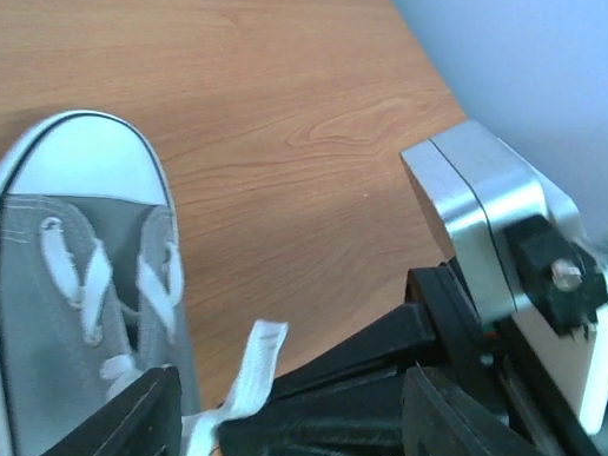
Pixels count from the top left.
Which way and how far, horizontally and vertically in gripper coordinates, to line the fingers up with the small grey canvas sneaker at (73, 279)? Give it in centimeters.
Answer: left 8.8 and down 2.4
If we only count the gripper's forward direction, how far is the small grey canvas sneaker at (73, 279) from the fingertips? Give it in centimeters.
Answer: 8.6
